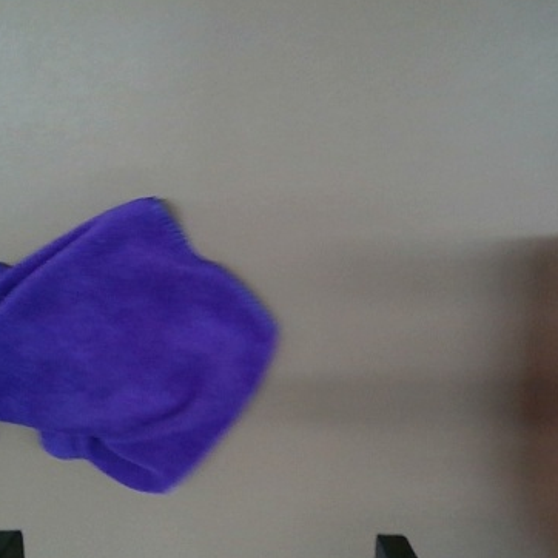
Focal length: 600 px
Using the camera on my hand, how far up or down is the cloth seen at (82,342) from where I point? Up by 2.5 centimeters
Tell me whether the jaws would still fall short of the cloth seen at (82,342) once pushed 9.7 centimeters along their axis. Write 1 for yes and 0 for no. 1
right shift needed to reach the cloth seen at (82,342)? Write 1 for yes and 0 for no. 0
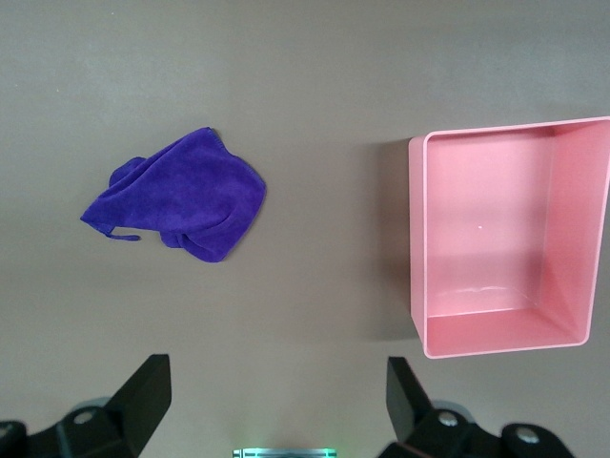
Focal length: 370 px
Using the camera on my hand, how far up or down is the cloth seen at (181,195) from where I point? Up by 6.7 centimeters
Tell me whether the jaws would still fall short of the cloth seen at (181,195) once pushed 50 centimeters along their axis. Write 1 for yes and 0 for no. 0
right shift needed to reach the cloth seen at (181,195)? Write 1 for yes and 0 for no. 0
